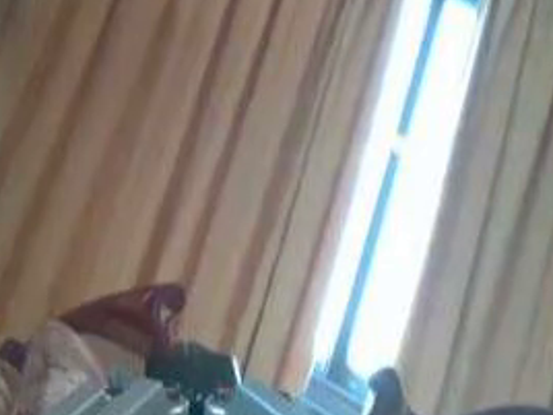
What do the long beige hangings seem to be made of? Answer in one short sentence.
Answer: They seem to be made of fabric.
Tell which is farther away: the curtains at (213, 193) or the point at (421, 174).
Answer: Between the point at (421, 174) and the curtains at (213, 193), the one that lies farther from the camera is the point at (421, 174).
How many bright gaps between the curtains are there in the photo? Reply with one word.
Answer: One
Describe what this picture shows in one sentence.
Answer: A tilted, blurry view shows long beige and brown curtains with bright light coming through a gap between them, and some dark red, pale and grey items along the bottom edge.
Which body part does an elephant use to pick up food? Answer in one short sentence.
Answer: An elephant uses its trunk to pick up food.
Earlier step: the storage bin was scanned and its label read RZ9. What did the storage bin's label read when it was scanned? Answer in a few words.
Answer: It read RZ9.
